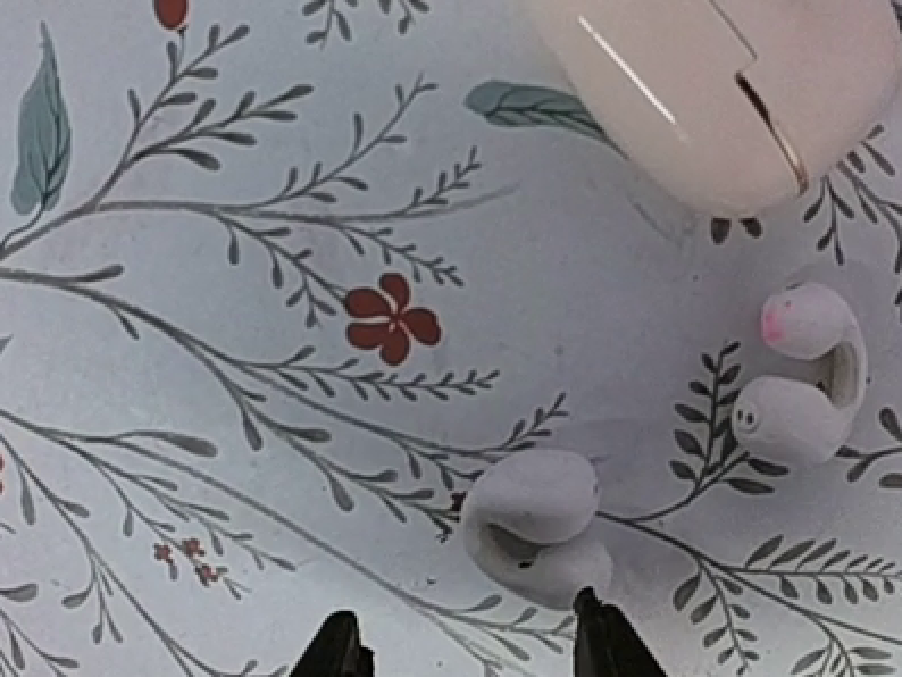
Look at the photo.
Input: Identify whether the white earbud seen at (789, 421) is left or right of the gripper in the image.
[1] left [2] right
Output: [2] right
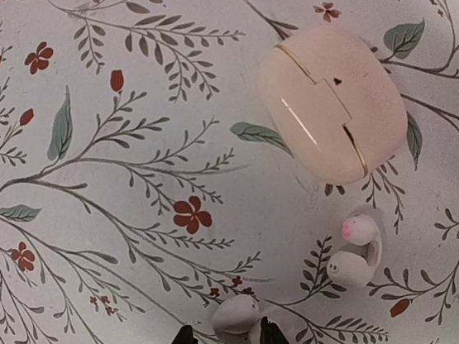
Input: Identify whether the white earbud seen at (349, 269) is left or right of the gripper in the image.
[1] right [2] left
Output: [1] right
